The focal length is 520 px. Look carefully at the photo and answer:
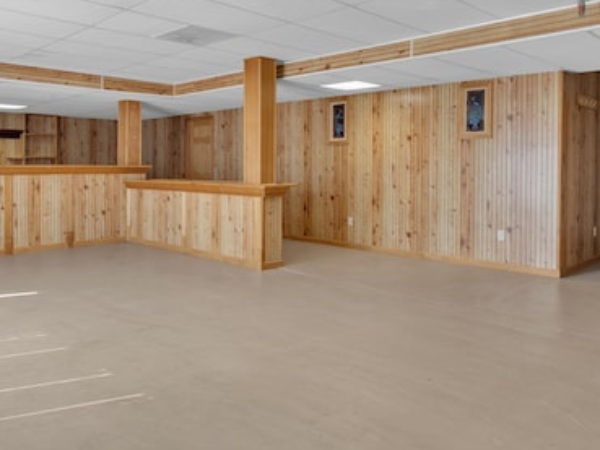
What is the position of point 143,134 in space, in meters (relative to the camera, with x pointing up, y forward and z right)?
(2.15, 11.83, -3.70)

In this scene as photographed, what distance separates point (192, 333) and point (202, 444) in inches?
57.0

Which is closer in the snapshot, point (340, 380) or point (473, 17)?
point (340, 380)

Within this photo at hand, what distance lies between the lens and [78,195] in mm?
7419

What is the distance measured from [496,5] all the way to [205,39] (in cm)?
253

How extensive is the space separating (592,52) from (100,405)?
5.19 meters

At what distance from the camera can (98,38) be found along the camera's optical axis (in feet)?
15.4

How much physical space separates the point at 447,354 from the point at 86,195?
5901 mm

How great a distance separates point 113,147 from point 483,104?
8.63m

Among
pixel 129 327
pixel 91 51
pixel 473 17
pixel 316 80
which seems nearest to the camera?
pixel 129 327

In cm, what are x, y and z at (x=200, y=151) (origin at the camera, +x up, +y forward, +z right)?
(152, 1053, -206)

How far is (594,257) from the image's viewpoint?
723 centimetres

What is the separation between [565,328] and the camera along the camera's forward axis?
4167 mm

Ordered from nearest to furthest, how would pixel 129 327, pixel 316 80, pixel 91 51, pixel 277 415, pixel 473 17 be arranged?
pixel 277 415, pixel 129 327, pixel 473 17, pixel 91 51, pixel 316 80

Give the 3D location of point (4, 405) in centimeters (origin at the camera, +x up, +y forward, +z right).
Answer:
(-87, 244, -143)

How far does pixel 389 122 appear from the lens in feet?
24.6

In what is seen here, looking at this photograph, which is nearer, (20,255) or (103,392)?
(103,392)

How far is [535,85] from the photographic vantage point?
6.23 meters

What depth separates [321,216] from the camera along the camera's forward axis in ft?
27.7

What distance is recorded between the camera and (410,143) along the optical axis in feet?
24.0

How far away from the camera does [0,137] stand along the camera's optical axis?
999 cm

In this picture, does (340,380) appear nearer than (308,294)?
Yes

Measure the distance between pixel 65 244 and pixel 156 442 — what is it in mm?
5876
